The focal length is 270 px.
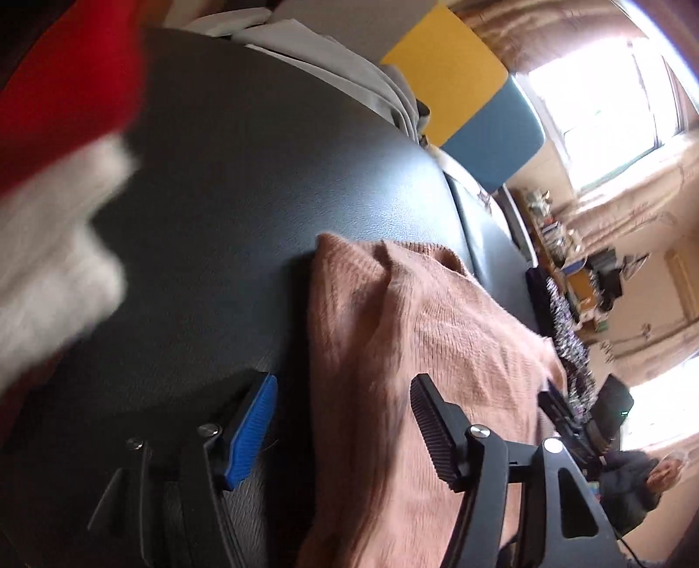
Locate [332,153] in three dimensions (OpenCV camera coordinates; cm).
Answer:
(-1.0, -14.5, 23.3)

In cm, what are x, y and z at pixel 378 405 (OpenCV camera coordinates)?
(1.5, 4.5, 11.2)

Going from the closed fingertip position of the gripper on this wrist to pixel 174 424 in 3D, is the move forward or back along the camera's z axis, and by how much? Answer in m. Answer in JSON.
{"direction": "back", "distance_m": 0.034}

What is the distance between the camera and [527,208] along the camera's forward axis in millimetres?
1256

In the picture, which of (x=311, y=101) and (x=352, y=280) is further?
(x=311, y=101)

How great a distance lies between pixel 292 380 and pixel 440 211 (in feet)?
0.943

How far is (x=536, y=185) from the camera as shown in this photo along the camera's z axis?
1.223 metres

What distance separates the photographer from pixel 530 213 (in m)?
1.247

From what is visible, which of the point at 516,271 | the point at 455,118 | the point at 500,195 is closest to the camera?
the point at 516,271

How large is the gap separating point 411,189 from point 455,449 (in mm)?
294

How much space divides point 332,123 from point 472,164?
2.885 feet

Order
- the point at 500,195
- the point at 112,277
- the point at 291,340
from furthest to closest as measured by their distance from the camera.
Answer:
the point at 500,195, the point at 291,340, the point at 112,277

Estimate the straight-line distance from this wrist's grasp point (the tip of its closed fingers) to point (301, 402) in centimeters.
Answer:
3.0

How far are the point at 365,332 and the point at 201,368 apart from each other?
86 millimetres

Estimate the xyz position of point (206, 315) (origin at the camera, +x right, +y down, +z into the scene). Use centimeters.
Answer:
(-6.9, 0.6, 12.5)

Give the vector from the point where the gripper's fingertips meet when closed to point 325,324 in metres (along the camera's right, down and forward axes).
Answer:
(-0.009, -0.024, 0.006)

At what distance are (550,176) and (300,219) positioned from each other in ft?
5.745

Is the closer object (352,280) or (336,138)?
(352,280)

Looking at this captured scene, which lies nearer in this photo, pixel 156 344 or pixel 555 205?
pixel 156 344

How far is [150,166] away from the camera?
0.124 m

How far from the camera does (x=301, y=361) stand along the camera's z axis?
146mm

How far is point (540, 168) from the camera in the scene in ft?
3.656

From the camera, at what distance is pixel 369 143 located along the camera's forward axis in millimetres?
283

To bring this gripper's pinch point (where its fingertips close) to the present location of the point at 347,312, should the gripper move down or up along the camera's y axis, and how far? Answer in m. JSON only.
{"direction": "up", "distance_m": 0.030}

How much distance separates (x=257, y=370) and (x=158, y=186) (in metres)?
0.126

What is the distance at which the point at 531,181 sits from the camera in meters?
1.206

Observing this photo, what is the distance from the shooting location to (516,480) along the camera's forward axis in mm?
63
